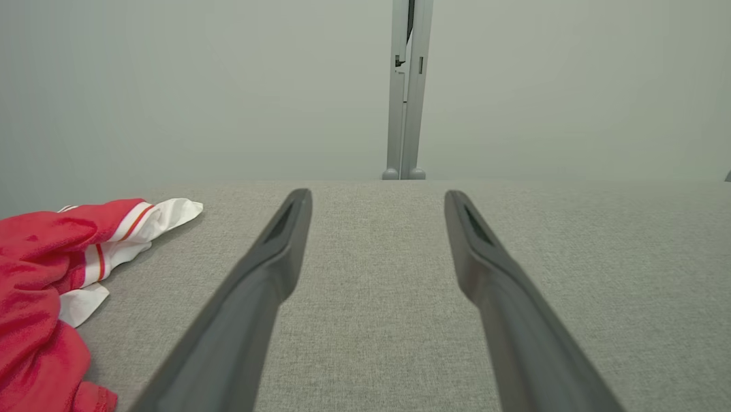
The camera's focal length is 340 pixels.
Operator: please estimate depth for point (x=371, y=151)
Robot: 79.6 centimeters
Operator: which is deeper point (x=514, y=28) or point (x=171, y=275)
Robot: Point (x=514, y=28)
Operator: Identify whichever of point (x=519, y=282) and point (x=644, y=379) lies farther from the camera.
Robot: Point (x=644, y=379)
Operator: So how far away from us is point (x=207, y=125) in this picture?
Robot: 73.2 centimeters
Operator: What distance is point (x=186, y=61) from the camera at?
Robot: 66.1 centimeters
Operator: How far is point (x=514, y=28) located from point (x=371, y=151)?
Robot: 40.7 centimeters
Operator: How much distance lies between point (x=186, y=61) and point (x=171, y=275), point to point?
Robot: 54.4 centimeters
